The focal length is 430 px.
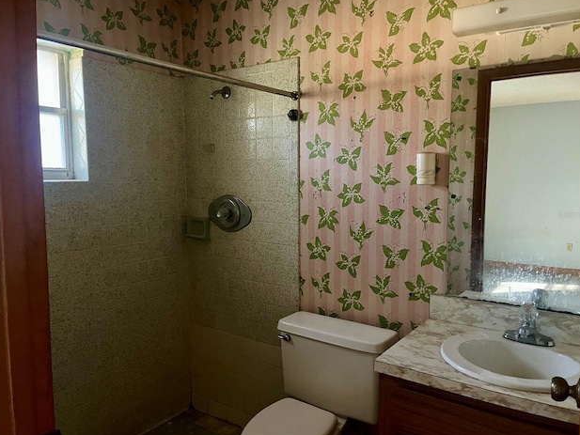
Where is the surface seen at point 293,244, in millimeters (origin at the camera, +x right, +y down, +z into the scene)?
(19, 138, 2157)

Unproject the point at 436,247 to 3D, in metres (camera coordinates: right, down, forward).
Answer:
(0.60, 0.12, 1.76)

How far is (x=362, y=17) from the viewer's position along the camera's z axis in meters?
1.85

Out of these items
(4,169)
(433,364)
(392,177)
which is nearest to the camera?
(4,169)

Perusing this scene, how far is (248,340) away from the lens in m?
2.36

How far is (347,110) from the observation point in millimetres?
1931

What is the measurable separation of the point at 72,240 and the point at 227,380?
1.16 meters

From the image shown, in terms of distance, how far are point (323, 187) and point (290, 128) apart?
1.14ft

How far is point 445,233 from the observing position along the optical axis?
1.73 m

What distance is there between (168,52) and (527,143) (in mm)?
1911

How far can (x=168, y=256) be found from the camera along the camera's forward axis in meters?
2.47

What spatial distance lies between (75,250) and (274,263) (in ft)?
3.14

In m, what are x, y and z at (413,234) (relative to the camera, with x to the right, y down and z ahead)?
(0.52, 0.07, 1.81)

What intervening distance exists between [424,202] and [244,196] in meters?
0.97

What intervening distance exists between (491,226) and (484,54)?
2.15ft

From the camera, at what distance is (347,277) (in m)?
2.01

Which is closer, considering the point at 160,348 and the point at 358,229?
the point at 358,229

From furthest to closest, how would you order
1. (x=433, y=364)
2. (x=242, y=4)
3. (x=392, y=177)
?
(x=242, y=4) → (x=392, y=177) → (x=433, y=364)

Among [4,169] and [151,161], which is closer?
[4,169]

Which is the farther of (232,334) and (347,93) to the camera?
(232,334)

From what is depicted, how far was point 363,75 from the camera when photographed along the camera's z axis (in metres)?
1.88

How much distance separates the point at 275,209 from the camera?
221 cm

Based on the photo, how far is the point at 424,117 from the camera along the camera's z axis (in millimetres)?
1739
